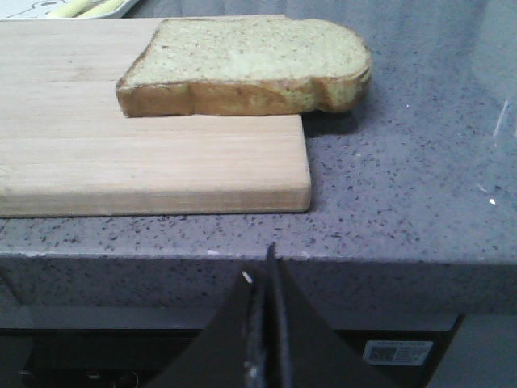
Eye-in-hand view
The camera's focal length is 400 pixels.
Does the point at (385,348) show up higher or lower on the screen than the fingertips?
lower

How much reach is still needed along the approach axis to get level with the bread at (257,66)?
5.5 inches

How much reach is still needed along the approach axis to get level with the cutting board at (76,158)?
3.5 inches

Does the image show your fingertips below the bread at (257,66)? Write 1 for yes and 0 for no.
1

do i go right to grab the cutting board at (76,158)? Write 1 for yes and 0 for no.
0

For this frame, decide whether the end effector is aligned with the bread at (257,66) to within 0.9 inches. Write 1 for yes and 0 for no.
0

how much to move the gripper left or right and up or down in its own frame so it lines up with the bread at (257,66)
0.1 inches left; 2.1 inches up

